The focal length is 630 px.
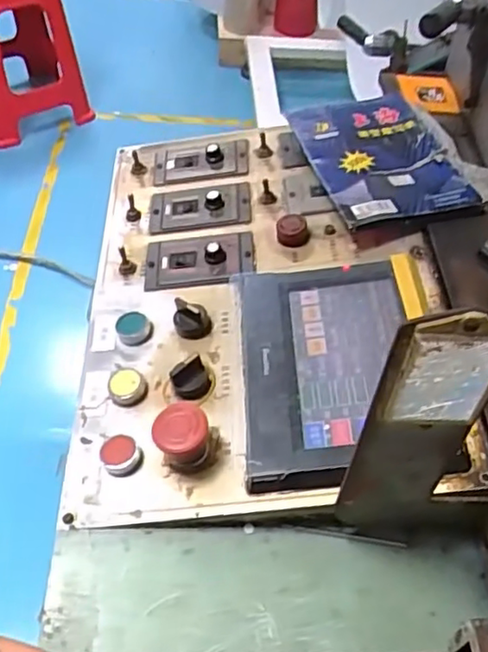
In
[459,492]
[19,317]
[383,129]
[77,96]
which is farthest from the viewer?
[77,96]

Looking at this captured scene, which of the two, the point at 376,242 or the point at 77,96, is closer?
the point at 376,242

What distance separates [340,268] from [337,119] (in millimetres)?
194

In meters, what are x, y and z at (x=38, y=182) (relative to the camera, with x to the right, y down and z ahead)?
(-0.693, -0.484, 2.156)

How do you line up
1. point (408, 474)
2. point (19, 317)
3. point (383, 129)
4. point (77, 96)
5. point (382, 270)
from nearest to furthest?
point (408, 474), point (382, 270), point (383, 129), point (19, 317), point (77, 96)

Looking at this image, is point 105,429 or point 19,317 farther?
point 19,317

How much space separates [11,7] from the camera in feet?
6.793

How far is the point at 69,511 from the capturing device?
441 millimetres

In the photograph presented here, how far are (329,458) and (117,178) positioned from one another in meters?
0.418

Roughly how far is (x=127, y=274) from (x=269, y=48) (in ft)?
7.483

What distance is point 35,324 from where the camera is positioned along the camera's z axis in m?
1.796

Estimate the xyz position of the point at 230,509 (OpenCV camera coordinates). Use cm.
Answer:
(-0.9, 12.5, 42.8)

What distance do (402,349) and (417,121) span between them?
43.8 centimetres

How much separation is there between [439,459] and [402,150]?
368 millimetres

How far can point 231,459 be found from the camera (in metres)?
0.446

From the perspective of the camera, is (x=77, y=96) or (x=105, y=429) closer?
(x=105, y=429)

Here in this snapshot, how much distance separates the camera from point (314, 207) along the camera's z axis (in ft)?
1.976

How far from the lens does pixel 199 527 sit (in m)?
0.433

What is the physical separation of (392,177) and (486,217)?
3.67 inches

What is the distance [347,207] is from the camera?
1.824 ft

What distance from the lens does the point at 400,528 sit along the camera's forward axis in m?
0.438

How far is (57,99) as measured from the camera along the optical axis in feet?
7.418

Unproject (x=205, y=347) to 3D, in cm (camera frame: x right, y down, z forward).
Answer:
(-3.1, 1.7, 51.7)
